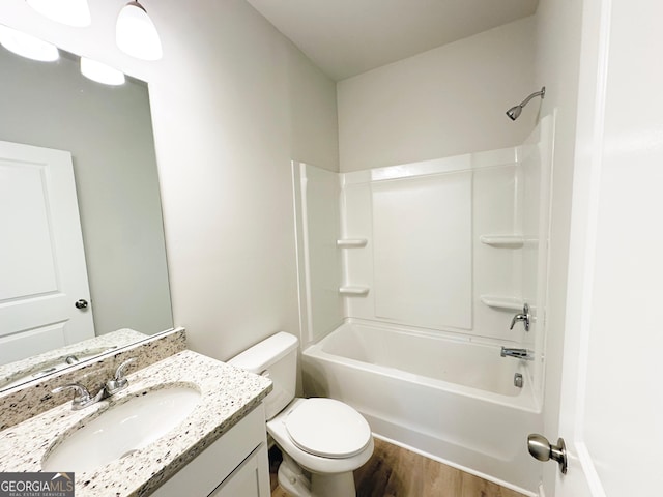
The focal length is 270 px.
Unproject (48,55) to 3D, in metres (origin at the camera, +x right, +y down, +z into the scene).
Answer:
(-0.93, -0.64, 0.88)

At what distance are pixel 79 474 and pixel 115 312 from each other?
591 mm

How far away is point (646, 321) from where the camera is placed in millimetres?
291

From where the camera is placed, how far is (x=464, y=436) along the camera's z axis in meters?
1.51

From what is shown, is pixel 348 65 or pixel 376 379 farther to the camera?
pixel 348 65

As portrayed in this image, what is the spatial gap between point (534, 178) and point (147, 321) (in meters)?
1.99

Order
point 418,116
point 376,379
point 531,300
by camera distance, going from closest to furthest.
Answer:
1. point 531,300
2. point 376,379
3. point 418,116

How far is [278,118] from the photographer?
1.77 m

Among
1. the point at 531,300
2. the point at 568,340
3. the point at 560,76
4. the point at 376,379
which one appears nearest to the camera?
the point at 568,340

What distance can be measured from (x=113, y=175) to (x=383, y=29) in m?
1.82

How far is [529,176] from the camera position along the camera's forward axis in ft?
4.97

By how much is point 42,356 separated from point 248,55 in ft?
5.55

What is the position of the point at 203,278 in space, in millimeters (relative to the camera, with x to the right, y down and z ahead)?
(-637, 147, 1327)

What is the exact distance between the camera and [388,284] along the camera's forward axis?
7.63 feet

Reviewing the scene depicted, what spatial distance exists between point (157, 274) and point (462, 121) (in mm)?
2183

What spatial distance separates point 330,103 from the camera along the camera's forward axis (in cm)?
235

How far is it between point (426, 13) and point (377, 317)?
2.21m

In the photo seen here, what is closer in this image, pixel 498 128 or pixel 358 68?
pixel 498 128

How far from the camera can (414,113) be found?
213cm

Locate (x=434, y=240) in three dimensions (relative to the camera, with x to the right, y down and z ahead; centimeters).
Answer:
(82, -6, 211)

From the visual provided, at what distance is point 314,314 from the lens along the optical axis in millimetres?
2061

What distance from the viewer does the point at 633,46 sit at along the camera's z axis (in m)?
0.33

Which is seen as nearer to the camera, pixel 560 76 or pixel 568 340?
pixel 568 340
